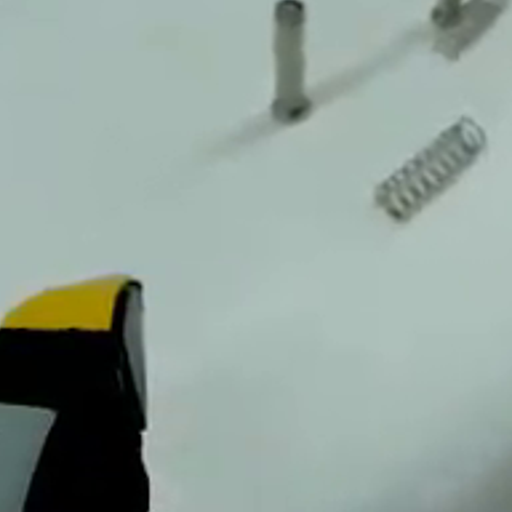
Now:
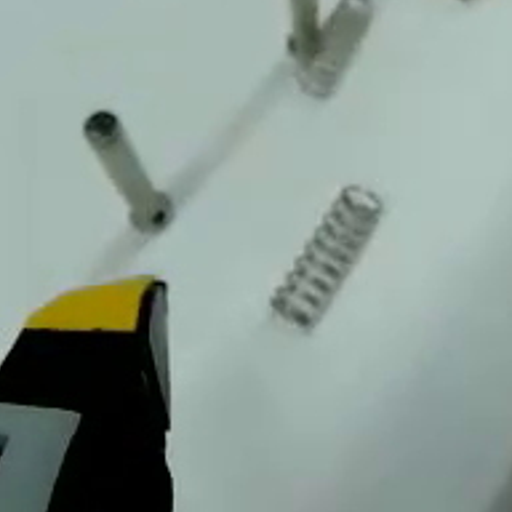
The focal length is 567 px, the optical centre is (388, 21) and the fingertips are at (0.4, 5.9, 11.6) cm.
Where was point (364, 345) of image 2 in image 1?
[444, 252]
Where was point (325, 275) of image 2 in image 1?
[422, 186]
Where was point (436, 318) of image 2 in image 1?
[505, 245]
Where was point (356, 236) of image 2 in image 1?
[455, 162]
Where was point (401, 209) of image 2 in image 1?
[496, 155]
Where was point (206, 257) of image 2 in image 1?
[327, 150]
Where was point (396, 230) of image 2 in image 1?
[487, 170]
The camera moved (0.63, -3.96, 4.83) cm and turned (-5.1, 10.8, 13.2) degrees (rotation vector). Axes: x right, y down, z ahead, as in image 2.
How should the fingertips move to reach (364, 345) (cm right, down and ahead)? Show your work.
Same point in image 1: (444, 252)
Lens distortion: too large to triangulate
Estimated depth ≈ 16.1 cm
Right of the camera ≈ -0.8 cm
Down from the camera ≈ 10.4 cm
Offset = (right, down, depth) - fingertips = (-0.8, 10.4, 16.1) - (0.4, 5.9, 11.6) = (-1.2, 4.5, 4.5) cm
Between the fingers? no
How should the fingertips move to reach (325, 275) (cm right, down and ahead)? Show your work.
Same point in image 1: (422, 186)
Lens distortion: too large to triangulate
Estimated depth ≈ 17.5 cm
Right of the camera ≈ -2.1 cm
Down from the camera ≈ 8.5 cm
Offset = (right, down, depth) - fingertips = (-2.1, 8.5, 17.5) - (0.4, 5.9, 11.6) = (-2.5, 2.6, 5.9) cm
Between the fingers? no
